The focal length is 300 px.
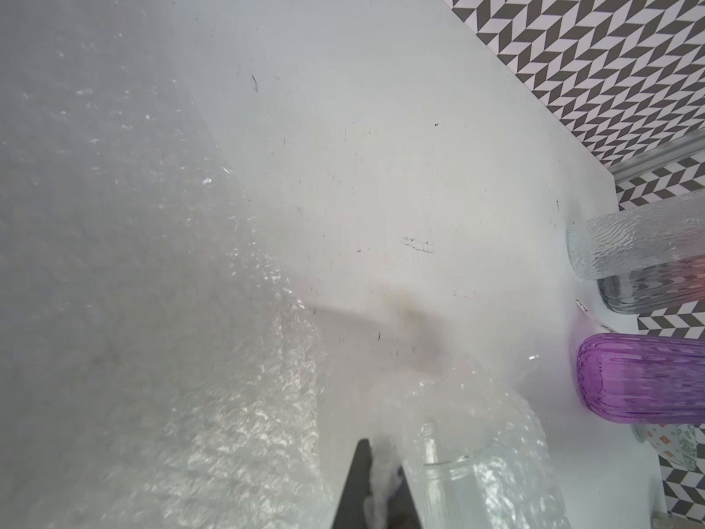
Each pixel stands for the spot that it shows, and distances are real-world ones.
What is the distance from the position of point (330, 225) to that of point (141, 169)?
0.355 feet

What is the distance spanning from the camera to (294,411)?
0.16 metres

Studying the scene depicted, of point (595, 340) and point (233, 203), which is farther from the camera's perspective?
point (595, 340)

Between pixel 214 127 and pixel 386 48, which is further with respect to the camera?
pixel 386 48

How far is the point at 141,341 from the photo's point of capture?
122 mm

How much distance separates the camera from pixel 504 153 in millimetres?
380

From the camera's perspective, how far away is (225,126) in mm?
168

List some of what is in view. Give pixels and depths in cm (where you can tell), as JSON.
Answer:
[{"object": "clear glass vase", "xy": [454, 475]}, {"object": "bubble wrap", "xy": [235, 412], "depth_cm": 14.2}]

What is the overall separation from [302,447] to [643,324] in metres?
0.80

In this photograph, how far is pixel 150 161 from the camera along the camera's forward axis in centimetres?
13.7

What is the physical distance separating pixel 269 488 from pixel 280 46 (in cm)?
25.4

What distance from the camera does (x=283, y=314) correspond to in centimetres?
16.8

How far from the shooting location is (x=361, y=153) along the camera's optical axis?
238 mm

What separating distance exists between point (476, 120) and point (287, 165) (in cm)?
27.3

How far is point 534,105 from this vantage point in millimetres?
479

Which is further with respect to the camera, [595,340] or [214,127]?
[595,340]

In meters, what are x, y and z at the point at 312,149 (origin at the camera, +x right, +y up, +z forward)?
(-0.027, 0.075, 0.208)

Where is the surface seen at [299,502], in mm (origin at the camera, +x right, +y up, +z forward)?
(-28, -118, 153)
